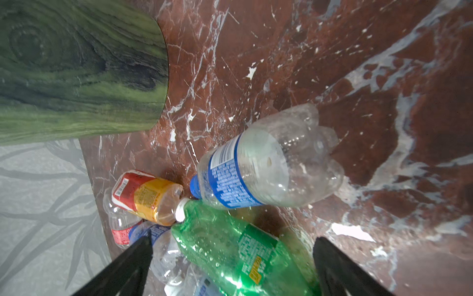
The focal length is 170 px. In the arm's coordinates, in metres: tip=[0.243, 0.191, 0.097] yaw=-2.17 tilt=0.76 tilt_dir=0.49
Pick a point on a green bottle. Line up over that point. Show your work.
Green bottle: pixel (244, 258)
Spot straight below the gripper: (286, 194)
Error right in the image ≈ -0.017 m
Error up in the image ≈ -0.043 m
Image right, in the arm's axes = (cos(yaw), sin(yaw)) = (cos(-2.17), sin(-2.17)) = (-0.564, -0.826)
Image up, in the arm's axes = (-sin(yaw), cos(yaw)) = (0.826, -0.564)
Move = error right × image right + error up × image up = -0.017 × (-0.564, -0.826) + (-0.043) × (0.826, -0.564) = (-0.026, 0.038) m
New position = tip + move = (0.243, 0.191) + (-0.026, 0.038) = (0.217, 0.229) m
Length of the move = √((-0.026)² + 0.038²) = 0.046 m
Already lined up (within 0.02 m)? 0.046 ≥ 0.02, so no
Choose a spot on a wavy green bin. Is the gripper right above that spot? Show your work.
Wavy green bin: pixel (84, 69)
Spot straight below the gripper: (286, 194)
Error right in the image ≈ -0.184 m
Error up in the image ≈ 0.118 m
Image right, in the arm's axes = (cos(yaw), sin(yaw)) = (cos(-2.17), sin(-2.17)) = (-0.564, -0.826)
Image up, in the arm's axes = (-sin(yaw), cos(yaw)) = (0.826, -0.564)
Move = error right × image right + error up × image up = -0.184 × (-0.564, -0.826) + 0.118 × (0.826, -0.564) = (0.201, 0.085) m
New position = tip + move = (0.243, 0.191) + (0.201, 0.085) = (0.444, 0.276) m
Length of the move = √(0.201² + 0.085²) = 0.218 m
Lined up (within 0.02 m)? 0.218 ≥ 0.02, so no
